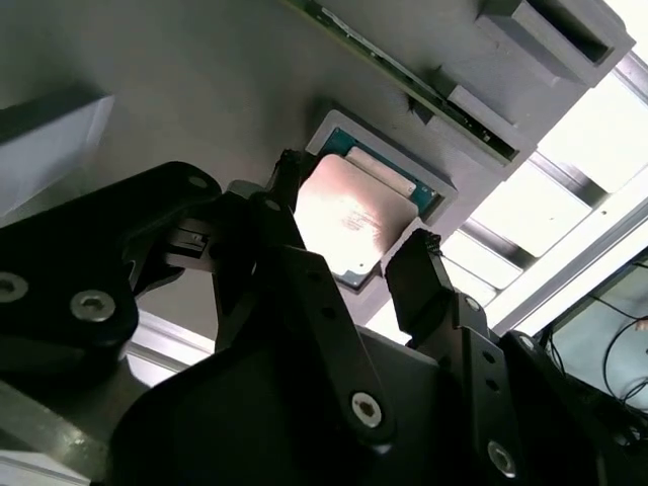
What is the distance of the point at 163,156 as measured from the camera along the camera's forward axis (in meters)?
0.156

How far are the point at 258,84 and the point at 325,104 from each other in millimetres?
25

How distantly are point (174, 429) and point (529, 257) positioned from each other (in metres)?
0.179

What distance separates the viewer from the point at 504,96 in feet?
0.465

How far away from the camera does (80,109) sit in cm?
13.1

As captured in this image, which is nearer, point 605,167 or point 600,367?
point 605,167

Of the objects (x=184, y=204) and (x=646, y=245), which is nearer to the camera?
(x=184, y=204)

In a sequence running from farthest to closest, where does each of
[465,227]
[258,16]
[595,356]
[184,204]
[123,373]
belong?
1. [595,356]
2. [465,227]
3. [258,16]
4. [184,204]
5. [123,373]

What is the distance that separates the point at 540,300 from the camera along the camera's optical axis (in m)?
0.201

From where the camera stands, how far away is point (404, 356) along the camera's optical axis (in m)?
0.087

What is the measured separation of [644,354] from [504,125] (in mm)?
1487

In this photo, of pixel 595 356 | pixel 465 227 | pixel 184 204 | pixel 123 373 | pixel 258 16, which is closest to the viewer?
pixel 123 373

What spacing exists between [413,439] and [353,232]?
0.312 ft

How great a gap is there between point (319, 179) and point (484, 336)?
75 mm

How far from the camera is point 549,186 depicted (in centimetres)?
16.8

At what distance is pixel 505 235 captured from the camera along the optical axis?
181 millimetres

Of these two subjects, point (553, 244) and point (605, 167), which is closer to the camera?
point (605, 167)

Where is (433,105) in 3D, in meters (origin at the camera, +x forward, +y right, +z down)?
(0.118, 0.033, -0.040)

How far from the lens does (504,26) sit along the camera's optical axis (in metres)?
0.123

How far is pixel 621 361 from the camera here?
1.240m

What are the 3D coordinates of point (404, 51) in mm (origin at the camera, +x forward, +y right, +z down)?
(134, 28, -64)

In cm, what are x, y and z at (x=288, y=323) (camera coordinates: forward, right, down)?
(7.8, -0.7, 1.6)

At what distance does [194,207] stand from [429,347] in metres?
0.072
